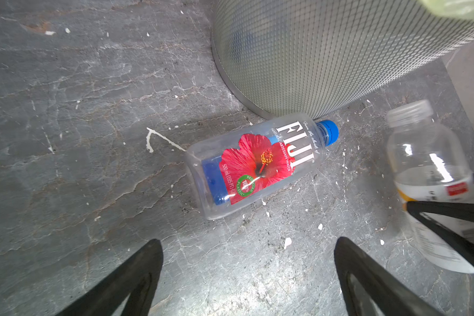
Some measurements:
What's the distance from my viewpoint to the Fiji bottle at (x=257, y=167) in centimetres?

About 14.4 cm from the camera.

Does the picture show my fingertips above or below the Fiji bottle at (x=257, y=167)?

The fingertips appear below the Fiji bottle at (x=257, y=167) in the picture.

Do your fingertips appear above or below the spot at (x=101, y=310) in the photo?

In the photo, the fingertips are above the spot at (x=101, y=310).

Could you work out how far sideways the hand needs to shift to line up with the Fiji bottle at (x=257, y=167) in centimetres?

Around 0.7 cm to the right.

